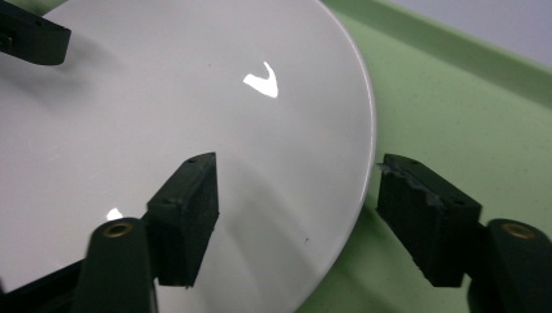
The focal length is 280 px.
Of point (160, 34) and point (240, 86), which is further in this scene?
point (160, 34)

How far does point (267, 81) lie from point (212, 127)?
3.6 centimetres

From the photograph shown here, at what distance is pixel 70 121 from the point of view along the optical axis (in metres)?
0.151

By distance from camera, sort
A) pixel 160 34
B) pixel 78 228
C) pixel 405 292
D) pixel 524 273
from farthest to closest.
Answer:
pixel 160 34, pixel 78 228, pixel 405 292, pixel 524 273

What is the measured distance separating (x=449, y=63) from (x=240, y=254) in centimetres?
12.7

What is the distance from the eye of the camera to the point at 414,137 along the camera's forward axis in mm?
120

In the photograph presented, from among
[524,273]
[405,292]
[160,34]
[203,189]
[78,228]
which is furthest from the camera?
[160,34]

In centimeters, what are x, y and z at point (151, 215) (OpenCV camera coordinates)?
(-2.8, 1.3, 6.4)

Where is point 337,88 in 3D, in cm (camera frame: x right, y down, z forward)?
(2.9, -3.2, 13.3)

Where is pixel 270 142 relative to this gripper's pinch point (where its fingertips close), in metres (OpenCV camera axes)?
(-0.011, -0.013, 0.017)

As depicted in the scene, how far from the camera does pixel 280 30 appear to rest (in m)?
0.152

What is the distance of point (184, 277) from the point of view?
6.4 centimetres

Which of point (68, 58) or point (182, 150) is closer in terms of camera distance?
point (182, 150)

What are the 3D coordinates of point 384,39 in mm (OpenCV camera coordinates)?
(55, -59, 143)

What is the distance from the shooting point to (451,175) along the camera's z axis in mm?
112

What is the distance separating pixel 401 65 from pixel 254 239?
105 mm

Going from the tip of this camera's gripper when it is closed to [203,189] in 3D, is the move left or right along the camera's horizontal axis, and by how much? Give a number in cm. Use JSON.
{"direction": "left", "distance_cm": 2.8}

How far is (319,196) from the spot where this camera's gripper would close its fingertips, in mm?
14

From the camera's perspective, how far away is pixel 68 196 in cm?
13.3

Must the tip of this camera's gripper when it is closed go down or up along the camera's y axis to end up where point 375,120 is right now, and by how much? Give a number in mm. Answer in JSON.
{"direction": "up", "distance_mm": 22}

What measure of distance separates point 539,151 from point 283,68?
4.48 inches

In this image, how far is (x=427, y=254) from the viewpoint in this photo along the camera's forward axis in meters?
0.069

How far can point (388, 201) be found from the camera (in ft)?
0.285

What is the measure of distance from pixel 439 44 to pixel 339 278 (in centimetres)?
11.4

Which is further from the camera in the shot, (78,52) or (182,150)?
(78,52)

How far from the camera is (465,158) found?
0.114 m

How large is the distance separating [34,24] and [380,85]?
0.161 metres
